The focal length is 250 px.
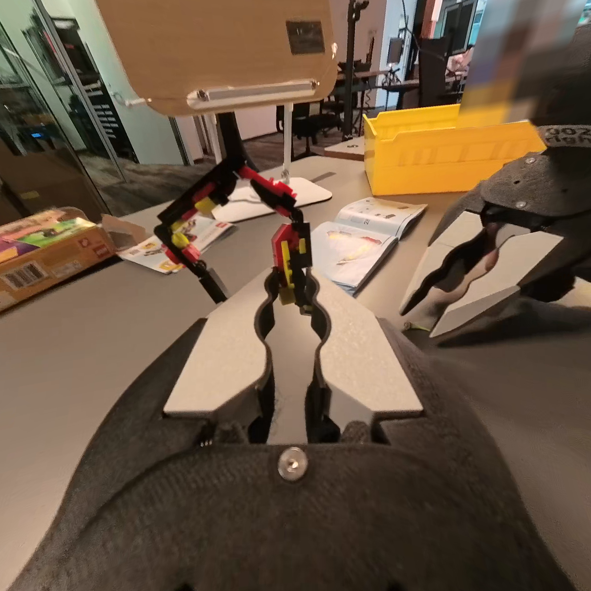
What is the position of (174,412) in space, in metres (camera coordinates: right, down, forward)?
(-0.031, 0.030, 0.063)

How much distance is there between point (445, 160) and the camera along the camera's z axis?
0.409 meters

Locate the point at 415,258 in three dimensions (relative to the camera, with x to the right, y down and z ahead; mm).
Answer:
(146, -45, 303)

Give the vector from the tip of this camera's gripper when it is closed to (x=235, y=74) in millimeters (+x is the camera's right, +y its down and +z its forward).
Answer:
(-86, -304, 207)

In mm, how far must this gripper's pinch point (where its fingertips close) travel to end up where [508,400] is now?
167

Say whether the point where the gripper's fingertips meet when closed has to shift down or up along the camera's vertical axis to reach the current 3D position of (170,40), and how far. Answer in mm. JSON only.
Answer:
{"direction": "up", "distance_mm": 307}

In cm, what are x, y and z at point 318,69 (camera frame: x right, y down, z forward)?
(4.0, -38.6, 42.3)

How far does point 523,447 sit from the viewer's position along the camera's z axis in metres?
0.146

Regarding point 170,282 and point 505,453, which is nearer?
point 505,453

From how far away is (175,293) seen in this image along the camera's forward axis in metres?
0.280

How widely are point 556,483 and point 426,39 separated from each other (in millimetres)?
2497

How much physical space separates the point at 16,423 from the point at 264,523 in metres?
0.241

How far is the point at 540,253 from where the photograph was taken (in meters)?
0.165

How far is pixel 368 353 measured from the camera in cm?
8.1

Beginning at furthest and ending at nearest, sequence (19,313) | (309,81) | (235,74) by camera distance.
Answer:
(309,81) → (235,74) → (19,313)

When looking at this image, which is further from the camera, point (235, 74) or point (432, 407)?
point (235, 74)

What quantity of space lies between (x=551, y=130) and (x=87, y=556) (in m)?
0.282

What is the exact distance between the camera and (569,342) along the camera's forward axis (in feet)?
0.649

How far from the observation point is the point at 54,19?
3.093 metres

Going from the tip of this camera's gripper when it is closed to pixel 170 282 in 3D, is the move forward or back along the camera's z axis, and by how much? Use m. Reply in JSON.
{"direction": "forward", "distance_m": 0.145}

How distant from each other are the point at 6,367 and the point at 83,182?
259.8 cm

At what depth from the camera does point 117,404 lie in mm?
66

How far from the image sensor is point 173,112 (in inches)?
13.20

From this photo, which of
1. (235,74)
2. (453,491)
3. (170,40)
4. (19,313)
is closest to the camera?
(453,491)

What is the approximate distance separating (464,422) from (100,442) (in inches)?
3.42

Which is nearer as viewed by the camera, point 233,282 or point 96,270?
point 233,282
